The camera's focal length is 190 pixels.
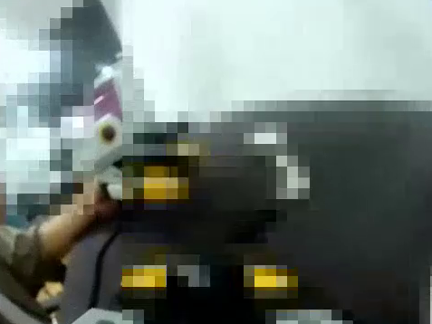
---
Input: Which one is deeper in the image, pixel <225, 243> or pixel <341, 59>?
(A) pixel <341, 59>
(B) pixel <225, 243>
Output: (A) pixel <341, 59>
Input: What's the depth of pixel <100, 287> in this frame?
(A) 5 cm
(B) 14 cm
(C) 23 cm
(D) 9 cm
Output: (B) 14 cm
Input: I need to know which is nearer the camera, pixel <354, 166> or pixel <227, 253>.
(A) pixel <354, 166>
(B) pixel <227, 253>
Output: (B) pixel <227, 253>
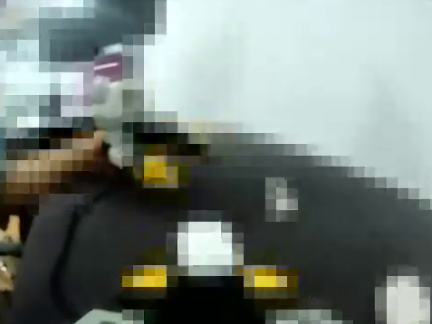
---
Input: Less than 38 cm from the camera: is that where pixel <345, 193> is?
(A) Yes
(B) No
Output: (A) Yes
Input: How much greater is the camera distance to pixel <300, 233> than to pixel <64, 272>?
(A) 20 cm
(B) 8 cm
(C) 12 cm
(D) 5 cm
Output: (B) 8 cm
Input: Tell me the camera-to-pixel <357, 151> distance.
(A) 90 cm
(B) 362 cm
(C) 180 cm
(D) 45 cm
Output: (D) 45 cm
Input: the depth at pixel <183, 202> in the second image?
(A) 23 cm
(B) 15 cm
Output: (A) 23 cm
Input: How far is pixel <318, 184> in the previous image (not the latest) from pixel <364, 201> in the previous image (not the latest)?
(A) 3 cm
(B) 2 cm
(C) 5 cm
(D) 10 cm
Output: (C) 5 cm
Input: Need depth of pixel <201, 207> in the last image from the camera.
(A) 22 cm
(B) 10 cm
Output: (A) 22 cm
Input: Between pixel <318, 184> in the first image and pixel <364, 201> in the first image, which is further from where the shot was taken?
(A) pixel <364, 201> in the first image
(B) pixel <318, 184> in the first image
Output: (B) pixel <318, 184> in the first image
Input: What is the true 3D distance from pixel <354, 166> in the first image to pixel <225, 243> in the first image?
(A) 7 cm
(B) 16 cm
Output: (B) 16 cm
